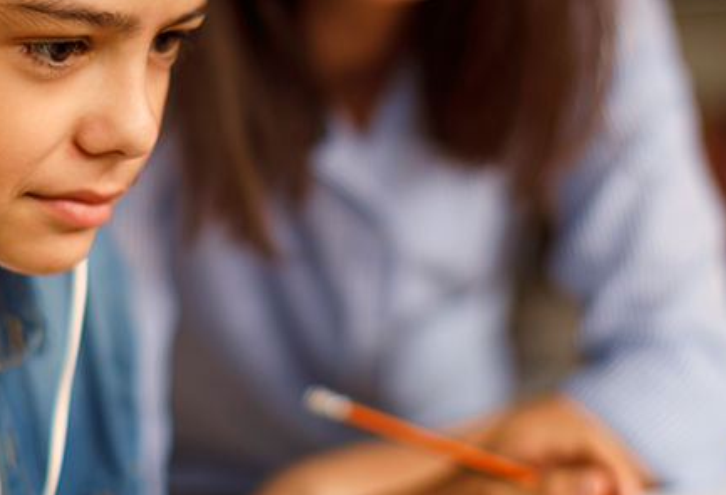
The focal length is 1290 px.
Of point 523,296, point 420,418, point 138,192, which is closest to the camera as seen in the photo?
point 138,192

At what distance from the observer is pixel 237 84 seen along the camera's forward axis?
120 cm

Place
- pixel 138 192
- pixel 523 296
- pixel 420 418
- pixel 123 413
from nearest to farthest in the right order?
pixel 123 413
pixel 138 192
pixel 420 418
pixel 523 296

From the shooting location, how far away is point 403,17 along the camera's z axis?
1328mm

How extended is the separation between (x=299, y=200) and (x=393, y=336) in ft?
0.64

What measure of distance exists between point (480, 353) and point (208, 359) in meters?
0.31

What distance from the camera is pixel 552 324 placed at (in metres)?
2.63

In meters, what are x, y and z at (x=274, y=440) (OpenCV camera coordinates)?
(-0.10, 0.21, 1.39)

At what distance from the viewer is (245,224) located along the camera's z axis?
4.12 ft

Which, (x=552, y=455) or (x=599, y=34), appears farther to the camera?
(x=599, y=34)

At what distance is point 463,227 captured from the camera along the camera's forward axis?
1367 mm

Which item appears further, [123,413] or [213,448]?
[213,448]

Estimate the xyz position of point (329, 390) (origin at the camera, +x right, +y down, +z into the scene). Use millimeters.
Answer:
(-37, 155, 1403)

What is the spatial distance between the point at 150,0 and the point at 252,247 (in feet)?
2.04

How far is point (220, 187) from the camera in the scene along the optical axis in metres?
1.22

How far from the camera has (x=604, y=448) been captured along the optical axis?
41.8 inches

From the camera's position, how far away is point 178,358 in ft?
4.54

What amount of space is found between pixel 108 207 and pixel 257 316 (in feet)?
2.08

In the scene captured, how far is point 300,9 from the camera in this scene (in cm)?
128

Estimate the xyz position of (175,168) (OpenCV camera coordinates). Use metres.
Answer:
(-0.18, -0.08, 1.24)

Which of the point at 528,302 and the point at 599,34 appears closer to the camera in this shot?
the point at 599,34

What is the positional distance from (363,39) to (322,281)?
10.1 inches

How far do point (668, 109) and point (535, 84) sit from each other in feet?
0.51
